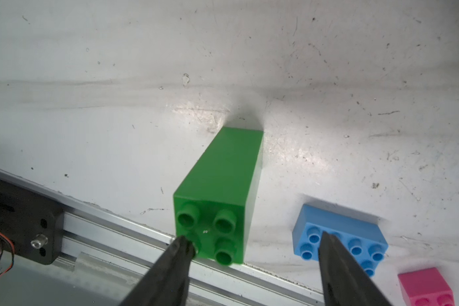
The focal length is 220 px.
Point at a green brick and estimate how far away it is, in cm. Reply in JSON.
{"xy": [215, 193], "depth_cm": 9.6}
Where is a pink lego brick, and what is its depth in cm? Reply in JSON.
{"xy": [428, 296], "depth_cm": 17.5}
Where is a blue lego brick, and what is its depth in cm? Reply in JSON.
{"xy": [360, 236], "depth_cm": 16.4}
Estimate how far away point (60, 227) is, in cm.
20.8
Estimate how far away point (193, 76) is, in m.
0.16
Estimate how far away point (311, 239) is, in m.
0.16
